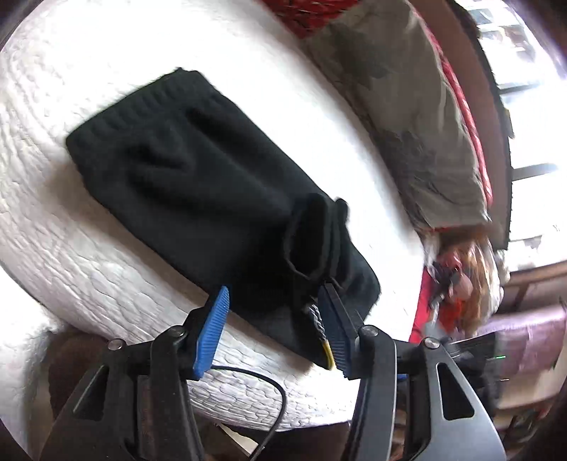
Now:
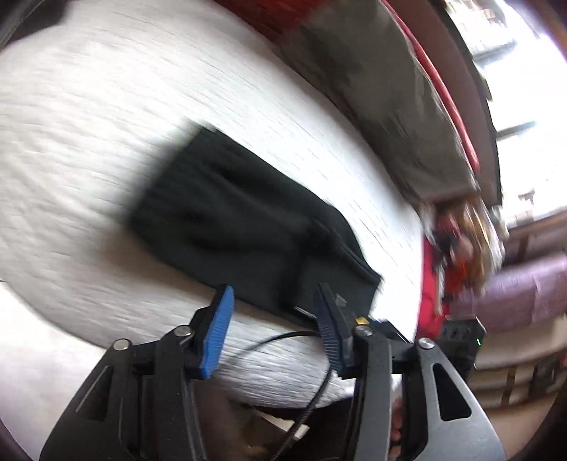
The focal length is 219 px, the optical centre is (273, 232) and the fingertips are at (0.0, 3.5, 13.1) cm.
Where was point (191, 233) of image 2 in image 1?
[142, 178]
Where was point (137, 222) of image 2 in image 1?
[78, 151]
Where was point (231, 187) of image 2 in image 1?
[206, 140]
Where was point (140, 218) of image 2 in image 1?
[84, 147]
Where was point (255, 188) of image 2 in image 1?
[235, 147]
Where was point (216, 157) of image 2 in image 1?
[196, 103]
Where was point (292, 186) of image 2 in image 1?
[283, 160]
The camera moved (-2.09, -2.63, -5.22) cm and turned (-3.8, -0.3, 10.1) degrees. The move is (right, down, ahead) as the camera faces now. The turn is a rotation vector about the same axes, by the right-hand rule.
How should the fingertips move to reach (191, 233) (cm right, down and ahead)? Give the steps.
Match in image 1: (142, 178)
Lens distortion: too large to triangulate
Estimated depth: about 16.7 cm
Right of the camera: about -6.6 cm
Down from the camera: about 0.1 cm
From the fingertips = (right, down, depth) - fingertips = (-6.6, 0.1, 16.7) - (0.0, 3.5, 13.1) = (-6.6, -3.4, 3.6) cm
Is that point where the fingertips would close? no
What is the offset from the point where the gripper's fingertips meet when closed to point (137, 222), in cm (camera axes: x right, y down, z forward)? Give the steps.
Match in image 1: (78, 151)
Lens distortion: too large to triangulate
Estimated depth: about 14.2 cm
Right of the camera: about -10.3 cm
Down from the camera: about -0.8 cm
From the fingertips = (right, down, depth) - fingertips = (-10.3, -0.8, 14.2) - (0.0, 3.5, 13.1) = (-10.3, -4.3, 1.1) cm
Is that point where the fingertips would close? no
